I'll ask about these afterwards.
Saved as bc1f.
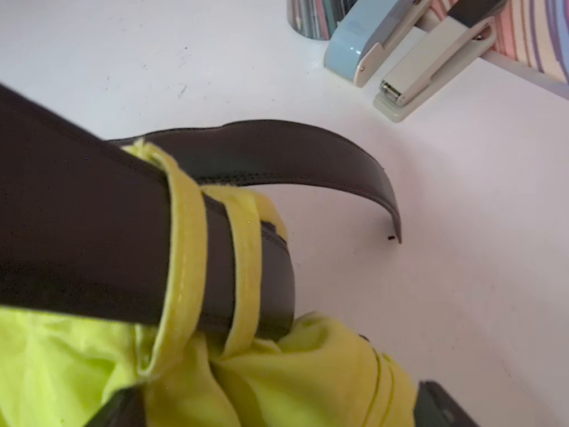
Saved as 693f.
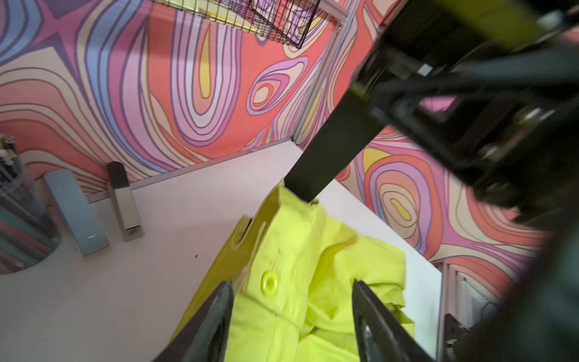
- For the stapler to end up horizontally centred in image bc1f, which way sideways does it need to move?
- left
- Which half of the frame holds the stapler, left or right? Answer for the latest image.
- left
